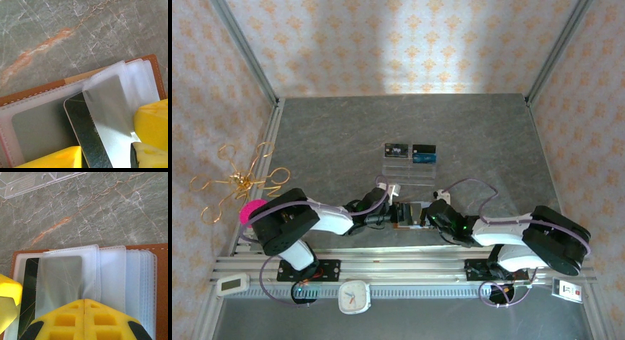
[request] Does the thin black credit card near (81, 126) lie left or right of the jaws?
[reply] Left, no doubt.
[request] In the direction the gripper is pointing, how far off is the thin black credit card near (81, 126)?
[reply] Estimated 1.0cm.
